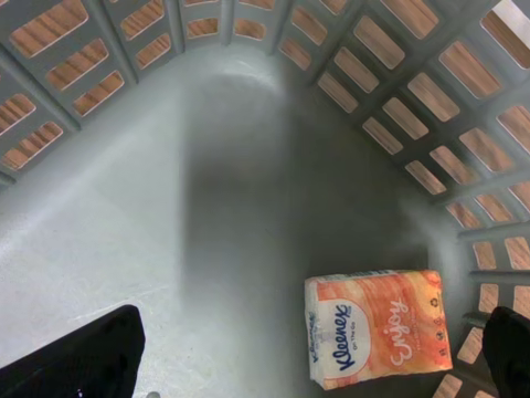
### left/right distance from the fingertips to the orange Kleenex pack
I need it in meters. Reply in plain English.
Measured sideways from the fingers, the position of the orange Kleenex pack is 0.034 m to the right.

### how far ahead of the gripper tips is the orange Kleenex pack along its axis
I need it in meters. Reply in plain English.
Measured along the approach axis, the fingertips are short of the orange Kleenex pack by 0.063 m.

